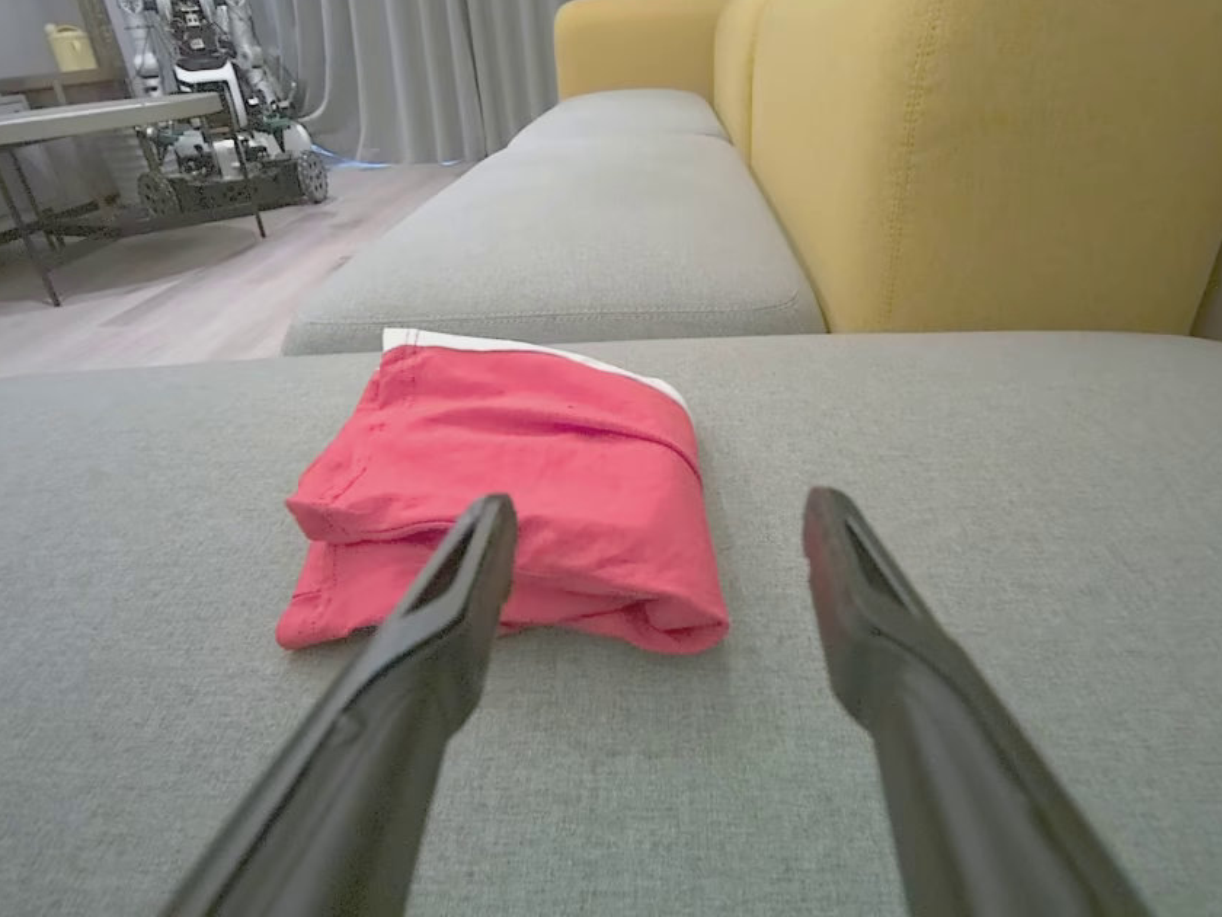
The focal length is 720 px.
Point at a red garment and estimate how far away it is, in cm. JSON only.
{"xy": [521, 419], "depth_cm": 30.1}
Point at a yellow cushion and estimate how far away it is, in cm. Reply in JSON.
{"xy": [1019, 45], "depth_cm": 53.6}
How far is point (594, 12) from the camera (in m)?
2.704
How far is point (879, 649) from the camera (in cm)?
8.1
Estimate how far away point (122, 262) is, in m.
2.306
